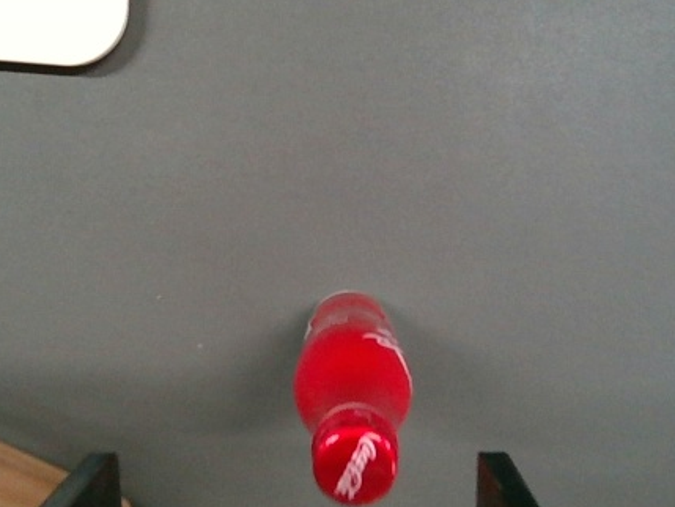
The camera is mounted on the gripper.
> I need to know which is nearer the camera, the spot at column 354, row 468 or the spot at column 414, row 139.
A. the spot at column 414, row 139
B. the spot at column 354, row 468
B
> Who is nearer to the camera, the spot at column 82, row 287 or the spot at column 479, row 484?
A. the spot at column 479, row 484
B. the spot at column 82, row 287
A
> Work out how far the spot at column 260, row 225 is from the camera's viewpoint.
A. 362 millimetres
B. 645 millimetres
A
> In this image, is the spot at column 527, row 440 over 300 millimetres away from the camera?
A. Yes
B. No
A
